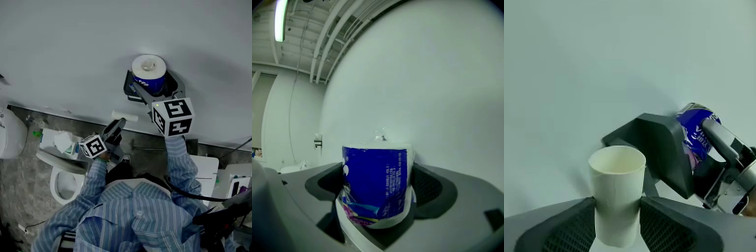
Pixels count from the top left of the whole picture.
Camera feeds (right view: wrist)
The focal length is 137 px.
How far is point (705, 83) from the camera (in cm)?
31.0
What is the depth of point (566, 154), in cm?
22.9
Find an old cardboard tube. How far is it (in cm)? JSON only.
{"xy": [616, 181], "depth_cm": 8.5}
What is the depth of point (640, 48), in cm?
23.6
